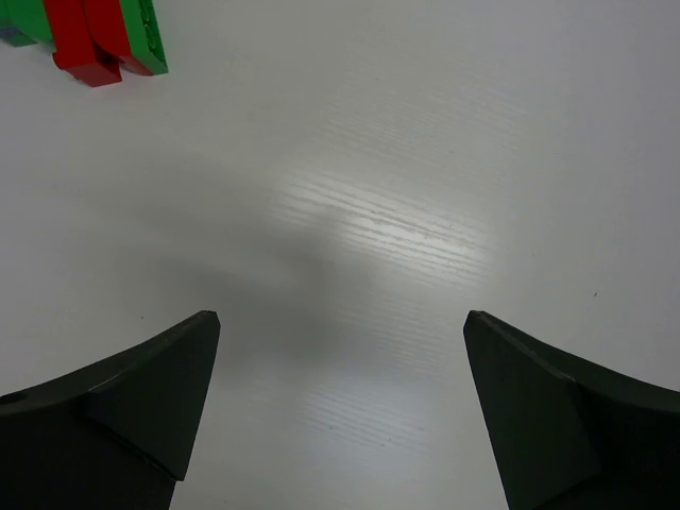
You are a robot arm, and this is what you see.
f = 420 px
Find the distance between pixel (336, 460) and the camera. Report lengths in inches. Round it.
11 inches.
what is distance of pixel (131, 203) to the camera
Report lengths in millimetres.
262 millimetres.
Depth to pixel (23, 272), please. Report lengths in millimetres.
261 millimetres.
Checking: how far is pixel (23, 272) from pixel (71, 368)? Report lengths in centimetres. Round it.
7 centimetres.
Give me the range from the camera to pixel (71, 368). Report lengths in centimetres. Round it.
27 centimetres.
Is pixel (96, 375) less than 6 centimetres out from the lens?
No.
